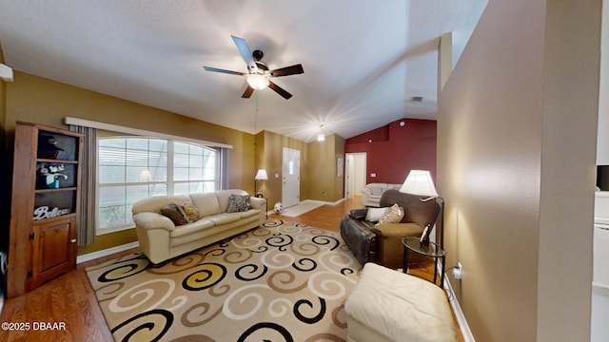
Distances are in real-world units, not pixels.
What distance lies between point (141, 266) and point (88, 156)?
1.59 m

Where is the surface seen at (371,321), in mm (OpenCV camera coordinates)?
(400, 900, 1086)

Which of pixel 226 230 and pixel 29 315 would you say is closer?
pixel 29 315

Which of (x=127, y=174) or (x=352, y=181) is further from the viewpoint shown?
(x=352, y=181)

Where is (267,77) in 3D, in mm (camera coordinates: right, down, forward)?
(-431, -1102, 2141)

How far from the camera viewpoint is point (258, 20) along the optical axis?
1.82 metres

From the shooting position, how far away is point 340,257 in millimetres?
2553

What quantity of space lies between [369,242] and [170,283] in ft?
7.57

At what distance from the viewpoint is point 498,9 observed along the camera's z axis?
1047mm

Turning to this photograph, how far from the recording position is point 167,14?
1666mm

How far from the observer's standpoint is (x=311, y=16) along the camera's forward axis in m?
1.82

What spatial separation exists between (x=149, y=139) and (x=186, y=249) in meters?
1.94

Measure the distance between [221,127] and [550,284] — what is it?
15.1 ft

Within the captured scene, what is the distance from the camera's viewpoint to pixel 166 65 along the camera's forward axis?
224 cm

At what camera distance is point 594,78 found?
678mm

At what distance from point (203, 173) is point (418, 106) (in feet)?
18.1

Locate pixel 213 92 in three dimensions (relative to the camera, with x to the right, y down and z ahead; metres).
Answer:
(-1.46, -1.26, 2.93)

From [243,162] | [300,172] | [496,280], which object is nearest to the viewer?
[496,280]

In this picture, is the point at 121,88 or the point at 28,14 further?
the point at 121,88

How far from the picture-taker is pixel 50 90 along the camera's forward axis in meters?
2.16

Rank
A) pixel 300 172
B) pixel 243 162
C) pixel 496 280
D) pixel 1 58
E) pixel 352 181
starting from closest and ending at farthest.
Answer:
pixel 496 280 → pixel 1 58 → pixel 243 162 → pixel 300 172 → pixel 352 181

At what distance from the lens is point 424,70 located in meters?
2.96

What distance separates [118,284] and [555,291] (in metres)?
3.30
